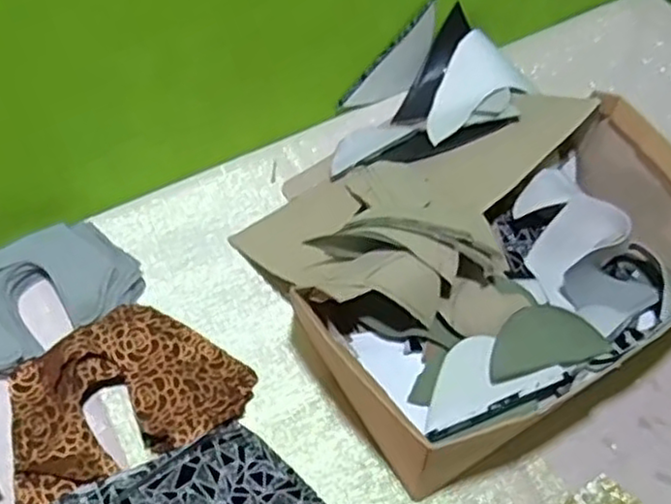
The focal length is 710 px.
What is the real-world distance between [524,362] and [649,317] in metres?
0.128

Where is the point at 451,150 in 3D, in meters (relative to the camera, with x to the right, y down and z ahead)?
(0.110, -0.095, 0.668)

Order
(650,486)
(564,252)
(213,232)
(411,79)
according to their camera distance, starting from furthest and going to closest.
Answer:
(411,79) → (213,232) → (564,252) → (650,486)

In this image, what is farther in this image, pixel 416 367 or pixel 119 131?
pixel 119 131

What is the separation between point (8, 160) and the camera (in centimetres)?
58.0

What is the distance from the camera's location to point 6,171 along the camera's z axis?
0.585 metres

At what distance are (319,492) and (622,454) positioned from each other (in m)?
0.241

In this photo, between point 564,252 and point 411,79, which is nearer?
point 564,252

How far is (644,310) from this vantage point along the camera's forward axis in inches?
23.54

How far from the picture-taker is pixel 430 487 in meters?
0.533

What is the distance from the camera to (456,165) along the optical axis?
64.8 cm

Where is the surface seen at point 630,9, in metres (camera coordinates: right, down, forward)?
(0.352, -0.289, 0.848)

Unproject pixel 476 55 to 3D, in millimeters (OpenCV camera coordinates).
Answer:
(150, -207, 751)

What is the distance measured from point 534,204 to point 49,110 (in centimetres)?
41.4

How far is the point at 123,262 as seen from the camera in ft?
2.063

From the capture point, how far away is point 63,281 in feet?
1.997

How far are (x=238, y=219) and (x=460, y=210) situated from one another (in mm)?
219

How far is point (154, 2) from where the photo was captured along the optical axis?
1.959 ft

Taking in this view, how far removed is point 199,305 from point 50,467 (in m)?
0.181

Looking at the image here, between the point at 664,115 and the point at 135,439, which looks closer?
the point at 135,439

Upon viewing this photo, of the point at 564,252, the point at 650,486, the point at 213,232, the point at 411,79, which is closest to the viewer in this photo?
the point at 650,486

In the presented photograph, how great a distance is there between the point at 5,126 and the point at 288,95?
27.6 centimetres

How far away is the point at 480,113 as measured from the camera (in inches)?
27.66
